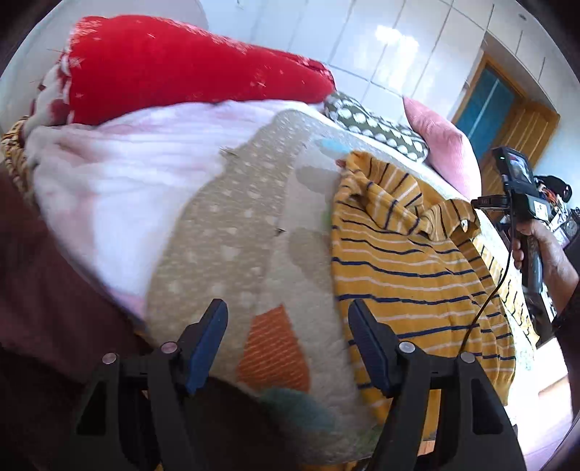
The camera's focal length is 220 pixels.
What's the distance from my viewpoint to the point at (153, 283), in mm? 156 millimeters
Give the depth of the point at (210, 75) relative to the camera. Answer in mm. 402 millimeters
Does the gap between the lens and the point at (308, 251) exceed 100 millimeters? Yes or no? yes
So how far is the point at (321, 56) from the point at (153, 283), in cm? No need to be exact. 232 centimeters
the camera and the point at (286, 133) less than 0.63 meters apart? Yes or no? yes
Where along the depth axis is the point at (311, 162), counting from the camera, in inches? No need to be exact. 15 inches
